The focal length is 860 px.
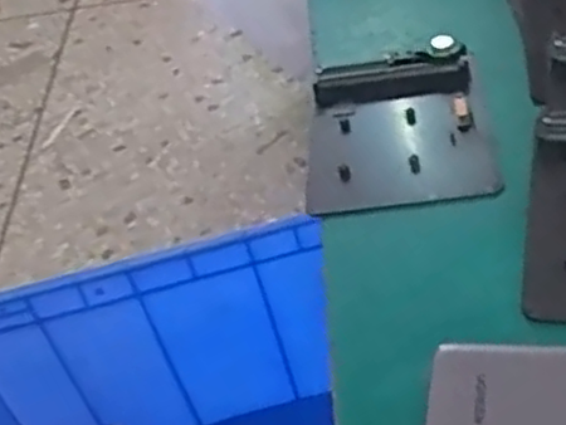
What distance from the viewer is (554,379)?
1.049ft

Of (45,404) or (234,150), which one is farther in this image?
(234,150)

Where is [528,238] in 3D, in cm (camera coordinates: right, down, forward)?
(12.6, 1.4, 43.4)

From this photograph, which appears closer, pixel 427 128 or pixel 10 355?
pixel 427 128

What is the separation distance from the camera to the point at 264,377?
1.253 m

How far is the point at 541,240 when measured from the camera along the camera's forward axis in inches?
16.94

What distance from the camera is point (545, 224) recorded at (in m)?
0.436

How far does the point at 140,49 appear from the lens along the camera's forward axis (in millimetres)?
2195

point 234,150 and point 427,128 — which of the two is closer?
point 427,128

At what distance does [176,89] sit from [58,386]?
101.4 cm

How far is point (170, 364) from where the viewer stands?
120.1cm

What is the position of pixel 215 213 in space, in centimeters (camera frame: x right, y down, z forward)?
(-12.8, -0.1, 172.4)

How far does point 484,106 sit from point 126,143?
151.7 cm

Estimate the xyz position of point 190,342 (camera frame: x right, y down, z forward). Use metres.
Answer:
(-0.117, 0.168, 1.179)

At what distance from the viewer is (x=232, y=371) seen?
123.2 centimetres

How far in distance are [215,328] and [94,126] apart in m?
0.936

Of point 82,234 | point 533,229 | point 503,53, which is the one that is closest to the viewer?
point 533,229

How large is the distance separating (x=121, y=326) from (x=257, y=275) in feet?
0.586

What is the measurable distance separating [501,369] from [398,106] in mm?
239

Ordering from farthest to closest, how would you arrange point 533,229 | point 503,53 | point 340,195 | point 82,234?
point 82,234 → point 503,53 → point 340,195 → point 533,229

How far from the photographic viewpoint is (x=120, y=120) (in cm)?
196.9

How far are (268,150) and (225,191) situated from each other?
123mm

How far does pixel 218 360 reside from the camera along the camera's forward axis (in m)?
1.212
